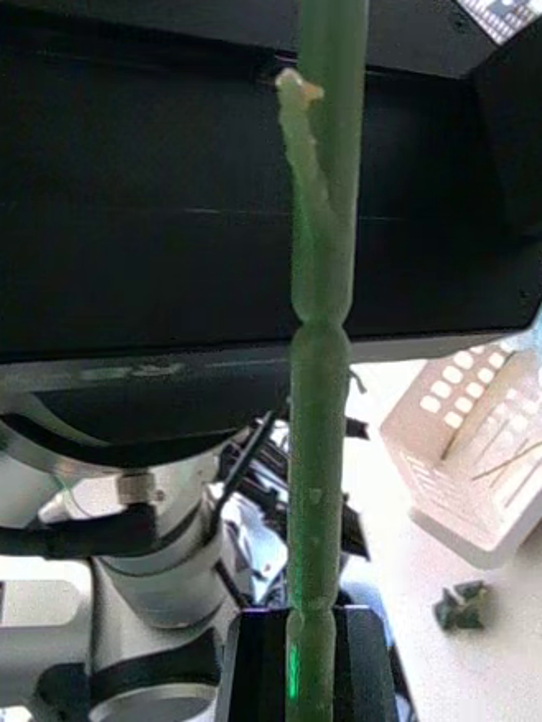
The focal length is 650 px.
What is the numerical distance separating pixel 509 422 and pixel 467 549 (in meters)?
0.21

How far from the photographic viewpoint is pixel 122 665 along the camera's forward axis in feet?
1.31

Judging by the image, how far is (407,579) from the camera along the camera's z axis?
823 mm

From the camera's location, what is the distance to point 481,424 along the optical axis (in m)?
0.84

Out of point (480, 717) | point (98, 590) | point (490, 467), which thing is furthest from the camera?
point (490, 467)

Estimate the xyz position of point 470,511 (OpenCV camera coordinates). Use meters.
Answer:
(0.224, 0.168, 0.734)

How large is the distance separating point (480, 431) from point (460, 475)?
6.7 centimetres

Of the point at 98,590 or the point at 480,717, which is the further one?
the point at 480,717

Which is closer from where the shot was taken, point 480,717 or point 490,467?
point 480,717

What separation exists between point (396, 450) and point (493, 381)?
0.17 m

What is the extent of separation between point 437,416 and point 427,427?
0.02 m

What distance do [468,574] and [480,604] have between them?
0.05 metres

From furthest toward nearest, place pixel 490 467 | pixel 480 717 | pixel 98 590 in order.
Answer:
pixel 490 467 > pixel 480 717 > pixel 98 590

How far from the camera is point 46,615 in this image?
1.348 ft

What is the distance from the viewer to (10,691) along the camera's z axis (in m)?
0.41

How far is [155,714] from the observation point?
417 mm

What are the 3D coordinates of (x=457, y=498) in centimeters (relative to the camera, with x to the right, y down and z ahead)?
(21.6, 15.9, 75.9)

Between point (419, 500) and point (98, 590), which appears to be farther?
point (419, 500)

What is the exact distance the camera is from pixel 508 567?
0.68 metres

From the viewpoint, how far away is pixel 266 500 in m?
1.15

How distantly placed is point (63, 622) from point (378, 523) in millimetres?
635

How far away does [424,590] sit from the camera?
0.78 m

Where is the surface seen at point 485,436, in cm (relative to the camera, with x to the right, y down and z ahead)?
(27.2, 9.5, 82.4)
